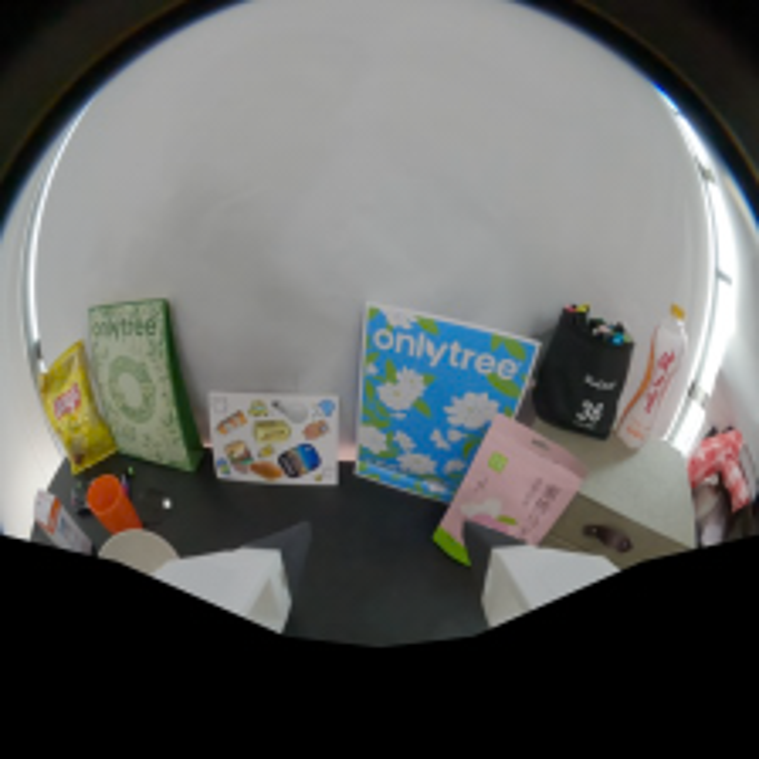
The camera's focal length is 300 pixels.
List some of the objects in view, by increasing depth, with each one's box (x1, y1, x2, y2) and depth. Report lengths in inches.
pink package: [434, 413, 586, 562]; 11.7 in
black marker bag: [532, 312, 634, 440]; 12.4 in
blue floral box: [356, 302, 539, 501]; 14.2 in

